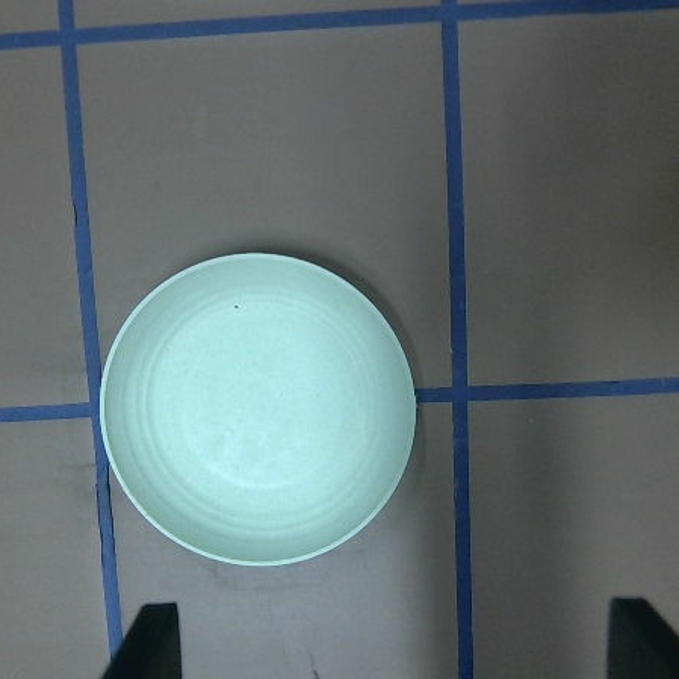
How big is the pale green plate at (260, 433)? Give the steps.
Physical size ~ 20.2 cm
Edges: (102, 409), (415, 409)
Size in the image = 415 - 102 = 313 px
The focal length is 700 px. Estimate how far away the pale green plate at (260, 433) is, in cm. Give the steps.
Depth = focal length * physical size / size in the image = 700 * 20.2 / 313 = 45.2 cm
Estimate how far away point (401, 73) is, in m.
0.45
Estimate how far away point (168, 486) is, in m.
0.47
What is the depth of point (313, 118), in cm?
45.1
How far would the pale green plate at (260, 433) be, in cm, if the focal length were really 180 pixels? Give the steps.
Depth = focal length * physical size / size in the image = 180 * 20.2 / 313 = 11.6 cm
